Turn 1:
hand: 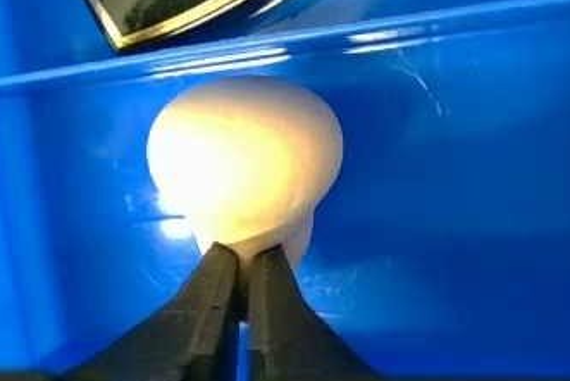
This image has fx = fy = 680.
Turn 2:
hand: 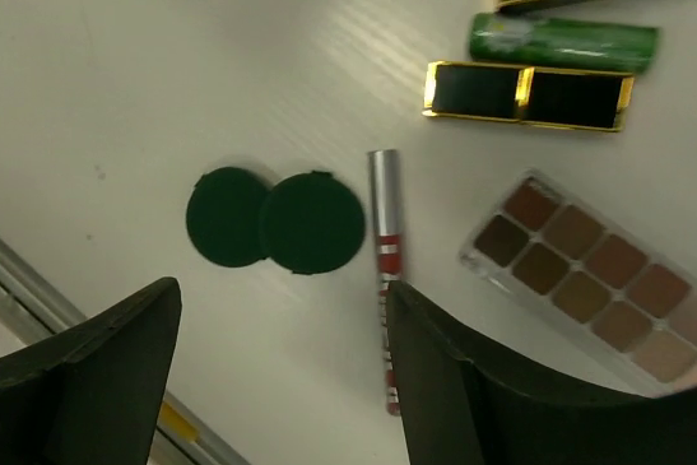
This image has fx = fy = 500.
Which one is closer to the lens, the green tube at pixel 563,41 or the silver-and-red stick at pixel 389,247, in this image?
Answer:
the green tube
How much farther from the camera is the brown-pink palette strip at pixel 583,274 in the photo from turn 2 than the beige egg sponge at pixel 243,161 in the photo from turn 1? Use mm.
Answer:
88 millimetres
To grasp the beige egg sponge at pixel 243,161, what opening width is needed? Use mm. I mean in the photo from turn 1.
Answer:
38 millimetres
